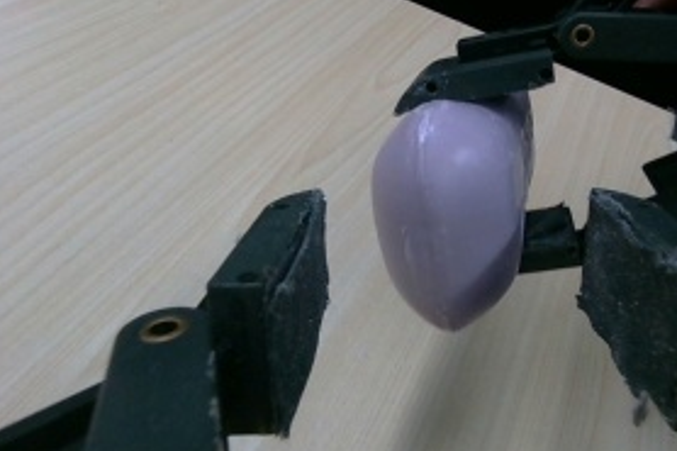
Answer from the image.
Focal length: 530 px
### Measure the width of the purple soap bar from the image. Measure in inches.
1.4 inches

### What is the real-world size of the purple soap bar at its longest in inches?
2.1 inches

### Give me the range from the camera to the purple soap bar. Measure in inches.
4.5 inches

